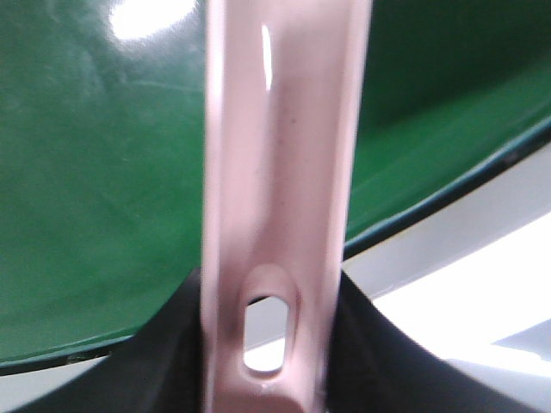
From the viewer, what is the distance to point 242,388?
0.099 meters

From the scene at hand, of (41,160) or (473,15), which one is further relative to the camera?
(41,160)

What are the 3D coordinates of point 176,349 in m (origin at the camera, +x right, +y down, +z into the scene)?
(-0.016, 0.028, 0.075)

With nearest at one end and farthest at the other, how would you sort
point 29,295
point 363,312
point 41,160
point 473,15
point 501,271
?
point 363,312, point 473,15, point 501,271, point 41,160, point 29,295

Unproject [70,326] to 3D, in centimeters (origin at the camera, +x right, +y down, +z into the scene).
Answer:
(-14.1, 10.1, 31.0)

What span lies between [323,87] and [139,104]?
0.119m

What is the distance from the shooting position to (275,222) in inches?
4.19

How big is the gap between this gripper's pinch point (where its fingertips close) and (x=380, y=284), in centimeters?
10.1

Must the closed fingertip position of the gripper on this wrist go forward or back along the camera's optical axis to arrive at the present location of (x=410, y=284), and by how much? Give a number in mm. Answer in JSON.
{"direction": "forward", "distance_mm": 73}

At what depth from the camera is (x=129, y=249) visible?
0.842 feet

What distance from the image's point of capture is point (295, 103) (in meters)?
0.105

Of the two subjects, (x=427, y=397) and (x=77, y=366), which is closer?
(x=427, y=397)

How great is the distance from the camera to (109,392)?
6.3 cm

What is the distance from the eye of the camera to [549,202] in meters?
0.164

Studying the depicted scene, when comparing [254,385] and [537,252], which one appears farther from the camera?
[537,252]

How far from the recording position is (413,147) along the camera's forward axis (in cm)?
19.6

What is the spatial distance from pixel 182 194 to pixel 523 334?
7.20 inches

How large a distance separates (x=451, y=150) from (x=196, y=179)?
0.408ft

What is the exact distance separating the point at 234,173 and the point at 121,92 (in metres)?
0.113

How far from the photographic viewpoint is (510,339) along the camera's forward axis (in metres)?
0.209

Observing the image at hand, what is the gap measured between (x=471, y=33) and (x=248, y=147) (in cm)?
11.1

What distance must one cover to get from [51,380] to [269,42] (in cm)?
32.2

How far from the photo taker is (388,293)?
198mm

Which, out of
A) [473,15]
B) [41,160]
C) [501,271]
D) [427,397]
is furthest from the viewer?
[41,160]

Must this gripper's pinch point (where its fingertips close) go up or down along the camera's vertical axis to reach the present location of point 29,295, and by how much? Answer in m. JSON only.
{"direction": "down", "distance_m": 0.044}

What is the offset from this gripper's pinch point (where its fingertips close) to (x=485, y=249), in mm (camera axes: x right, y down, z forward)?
(90, -5, 55)

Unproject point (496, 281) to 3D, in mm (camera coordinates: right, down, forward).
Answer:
(100, 41, 185)
